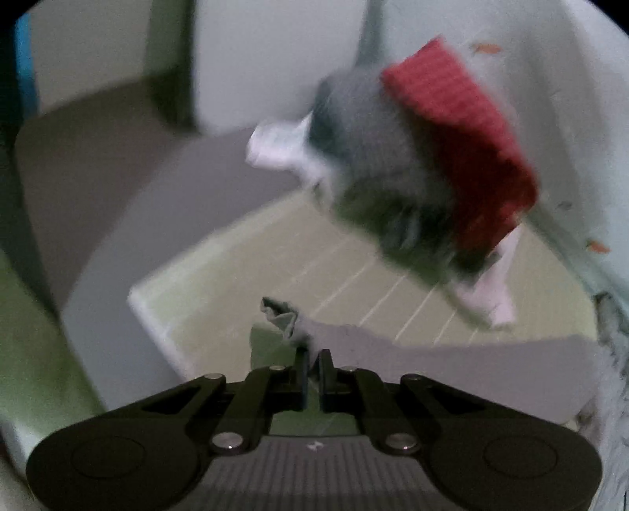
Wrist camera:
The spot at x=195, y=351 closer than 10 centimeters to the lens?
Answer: Nope
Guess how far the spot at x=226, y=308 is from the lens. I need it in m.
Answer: 0.259 meters
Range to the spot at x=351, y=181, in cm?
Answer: 31.2 centimeters
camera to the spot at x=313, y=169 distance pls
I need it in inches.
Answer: 14.0 inches
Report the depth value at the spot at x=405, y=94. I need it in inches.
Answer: 10.3 inches
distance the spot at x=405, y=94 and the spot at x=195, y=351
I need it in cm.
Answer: 33.4 centimeters
